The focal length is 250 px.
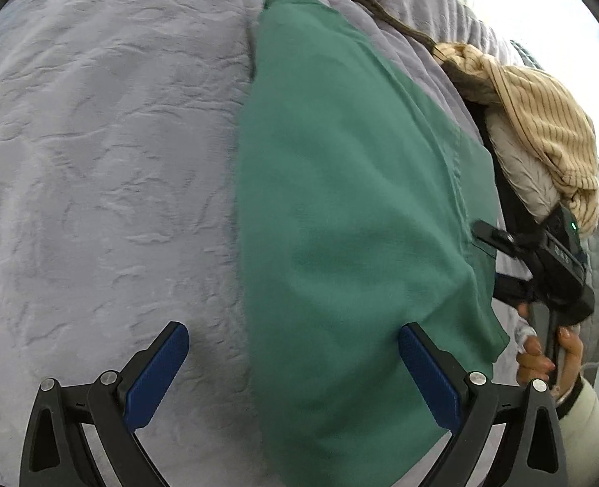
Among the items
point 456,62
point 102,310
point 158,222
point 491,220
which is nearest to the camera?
point 102,310

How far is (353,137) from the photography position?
13.8 centimetres

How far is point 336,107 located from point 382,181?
0.177 feet

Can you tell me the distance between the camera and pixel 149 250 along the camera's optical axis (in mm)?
132

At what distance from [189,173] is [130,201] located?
0.145ft

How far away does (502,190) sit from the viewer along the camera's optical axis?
0.376 meters

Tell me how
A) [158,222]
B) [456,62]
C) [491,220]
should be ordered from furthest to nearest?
[456,62], [491,220], [158,222]

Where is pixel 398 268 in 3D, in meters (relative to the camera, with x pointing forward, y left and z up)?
(0.136, -0.056, -0.014)

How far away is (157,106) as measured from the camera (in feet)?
0.458

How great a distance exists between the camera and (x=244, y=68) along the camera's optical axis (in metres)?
0.181

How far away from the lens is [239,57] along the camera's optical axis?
0.177m

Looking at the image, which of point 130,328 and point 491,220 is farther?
point 491,220

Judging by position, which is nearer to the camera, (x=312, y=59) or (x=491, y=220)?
(x=312, y=59)

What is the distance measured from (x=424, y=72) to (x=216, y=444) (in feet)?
1.949

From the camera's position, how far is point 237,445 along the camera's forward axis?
123 millimetres

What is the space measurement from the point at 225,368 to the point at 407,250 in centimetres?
13.0

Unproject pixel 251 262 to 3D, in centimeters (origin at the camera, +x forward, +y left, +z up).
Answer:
(12.7, 2.5, -1.0)

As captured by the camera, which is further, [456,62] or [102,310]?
[456,62]

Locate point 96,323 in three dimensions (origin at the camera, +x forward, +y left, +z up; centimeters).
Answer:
(10.4, 11.5, -4.5)

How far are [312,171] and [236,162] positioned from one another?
0.067 meters

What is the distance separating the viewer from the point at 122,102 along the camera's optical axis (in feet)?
0.405

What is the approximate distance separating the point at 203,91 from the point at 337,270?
166mm

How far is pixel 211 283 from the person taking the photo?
14.7cm
